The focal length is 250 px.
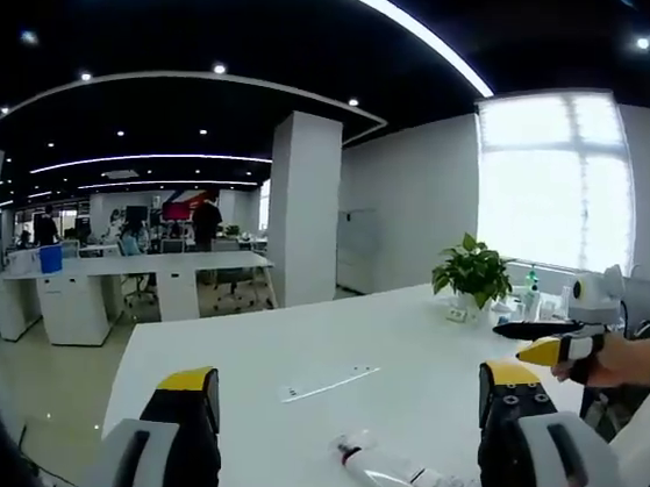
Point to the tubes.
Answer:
[399,480]

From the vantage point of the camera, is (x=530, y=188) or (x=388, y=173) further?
(x=388, y=173)

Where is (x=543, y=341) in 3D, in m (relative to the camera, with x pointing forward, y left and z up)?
(0.153, -0.211, -0.093)

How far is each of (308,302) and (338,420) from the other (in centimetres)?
262.9

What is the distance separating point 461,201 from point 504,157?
712mm

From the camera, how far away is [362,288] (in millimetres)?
3679

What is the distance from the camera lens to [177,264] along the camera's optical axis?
7.150 feet

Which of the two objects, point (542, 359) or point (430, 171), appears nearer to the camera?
point (542, 359)

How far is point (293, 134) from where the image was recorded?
2697mm

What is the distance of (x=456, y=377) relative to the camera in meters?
0.530

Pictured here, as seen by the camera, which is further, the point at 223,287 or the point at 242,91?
the point at 223,287

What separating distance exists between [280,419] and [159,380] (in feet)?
1.157

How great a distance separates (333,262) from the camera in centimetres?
314.9

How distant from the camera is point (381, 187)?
3.350 meters

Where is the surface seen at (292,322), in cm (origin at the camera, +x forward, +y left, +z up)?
(95.8, 13.5, -31.8)

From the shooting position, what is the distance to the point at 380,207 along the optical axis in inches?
132.88

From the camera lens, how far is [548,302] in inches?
32.89

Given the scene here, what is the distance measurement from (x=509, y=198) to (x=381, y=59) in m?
1.883
